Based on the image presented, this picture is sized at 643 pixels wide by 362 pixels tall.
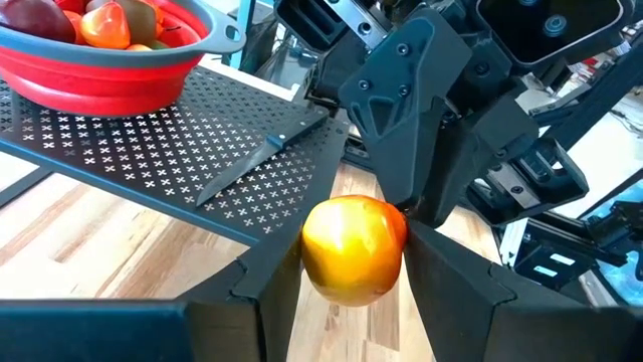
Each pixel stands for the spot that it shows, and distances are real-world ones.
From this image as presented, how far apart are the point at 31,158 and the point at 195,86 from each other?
0.559 feet

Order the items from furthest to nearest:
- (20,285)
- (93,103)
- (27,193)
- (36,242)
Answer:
(27,193), (36,242), (20,285), (93,103)

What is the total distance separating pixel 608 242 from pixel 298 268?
771 mm

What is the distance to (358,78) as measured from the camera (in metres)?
0.151

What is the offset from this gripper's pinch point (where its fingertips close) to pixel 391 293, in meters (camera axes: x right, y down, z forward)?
(0.078, 0.122, 0.312)

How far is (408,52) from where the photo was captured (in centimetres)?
13.7

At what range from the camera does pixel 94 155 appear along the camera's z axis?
252mm

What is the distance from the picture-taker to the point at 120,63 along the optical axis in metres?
0.225

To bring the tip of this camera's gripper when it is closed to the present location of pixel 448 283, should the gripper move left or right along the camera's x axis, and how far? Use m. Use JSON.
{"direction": "right", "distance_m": 0.019}

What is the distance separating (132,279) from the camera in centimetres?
33.1

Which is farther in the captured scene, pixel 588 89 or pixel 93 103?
pixel 588 89

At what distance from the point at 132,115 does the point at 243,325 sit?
0.290 meters

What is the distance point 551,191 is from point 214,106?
0.309 m

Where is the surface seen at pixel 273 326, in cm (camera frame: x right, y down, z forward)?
(-1.1, 3.1, 7.1)

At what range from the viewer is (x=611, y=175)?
2.543 m

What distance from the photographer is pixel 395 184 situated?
11.9 centimetres

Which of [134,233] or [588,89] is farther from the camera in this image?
[588,89]

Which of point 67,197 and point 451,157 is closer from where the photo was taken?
point 451,157

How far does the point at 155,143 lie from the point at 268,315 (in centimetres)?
26.3

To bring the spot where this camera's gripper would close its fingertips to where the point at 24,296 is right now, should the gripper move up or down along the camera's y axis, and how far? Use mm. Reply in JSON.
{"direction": "down", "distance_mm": 82}

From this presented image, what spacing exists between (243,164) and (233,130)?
2.11 inches

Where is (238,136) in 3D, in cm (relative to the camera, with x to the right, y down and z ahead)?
(-8.5, -4.8, 32.6)

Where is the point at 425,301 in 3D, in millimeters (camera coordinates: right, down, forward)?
(28, 32, 88)

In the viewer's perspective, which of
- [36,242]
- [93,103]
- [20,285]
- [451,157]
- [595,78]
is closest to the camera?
[451,157]

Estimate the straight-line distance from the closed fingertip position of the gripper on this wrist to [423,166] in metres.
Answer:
0.037

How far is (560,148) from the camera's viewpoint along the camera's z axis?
16.5 cm

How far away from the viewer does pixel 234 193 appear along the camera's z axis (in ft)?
0.892
